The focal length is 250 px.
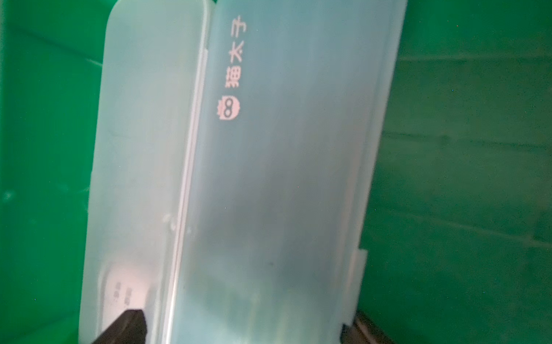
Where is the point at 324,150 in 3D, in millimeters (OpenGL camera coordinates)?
(19, 8, -102)

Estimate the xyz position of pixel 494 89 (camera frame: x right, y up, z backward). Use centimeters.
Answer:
(7.2, 2.5, -9.2)

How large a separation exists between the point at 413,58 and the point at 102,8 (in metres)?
0.167

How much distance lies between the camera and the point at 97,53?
0.468ft

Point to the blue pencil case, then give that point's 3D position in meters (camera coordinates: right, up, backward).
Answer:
(288, 157), at (0.005, 0.005, -0.105)

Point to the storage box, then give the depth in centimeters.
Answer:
(479, 157), 9.2 centimeters

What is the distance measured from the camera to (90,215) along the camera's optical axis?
0.474ft

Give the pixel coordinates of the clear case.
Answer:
(152, 118)

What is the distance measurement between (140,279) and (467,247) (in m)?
0.151

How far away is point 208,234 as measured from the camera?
0.115 meters

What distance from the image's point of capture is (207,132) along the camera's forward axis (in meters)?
0.118

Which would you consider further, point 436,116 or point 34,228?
point 34,228

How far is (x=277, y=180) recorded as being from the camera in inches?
4.16

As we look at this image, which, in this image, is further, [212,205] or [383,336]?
[212,205]

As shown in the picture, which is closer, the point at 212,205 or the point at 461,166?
the point at 461,166

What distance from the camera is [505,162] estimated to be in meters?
0.090

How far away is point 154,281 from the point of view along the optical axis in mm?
126

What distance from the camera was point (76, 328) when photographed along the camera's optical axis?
0.475 feet

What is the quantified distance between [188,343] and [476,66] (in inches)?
6.36

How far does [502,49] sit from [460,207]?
50 millimetres
